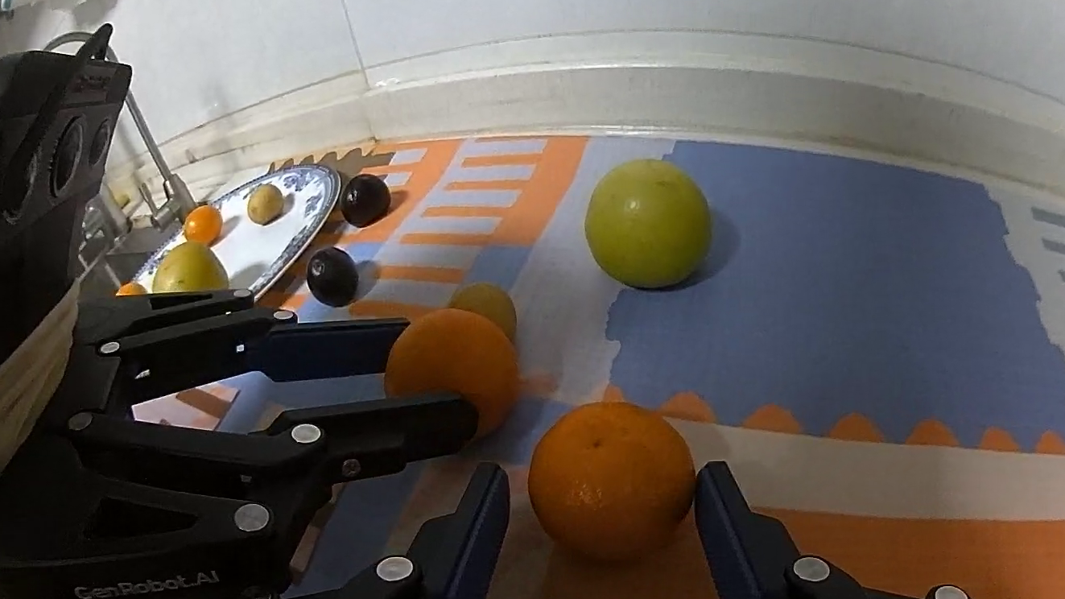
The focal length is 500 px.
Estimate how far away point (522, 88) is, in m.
0.290
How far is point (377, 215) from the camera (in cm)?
25.3
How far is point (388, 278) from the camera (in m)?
0.217
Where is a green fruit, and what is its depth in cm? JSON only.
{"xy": [645, 216], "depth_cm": 16.7}
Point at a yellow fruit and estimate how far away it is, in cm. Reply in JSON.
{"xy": [480, 297], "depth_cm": 16.7}
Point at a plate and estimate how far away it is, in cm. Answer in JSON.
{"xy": [256, 254], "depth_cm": 25.5}
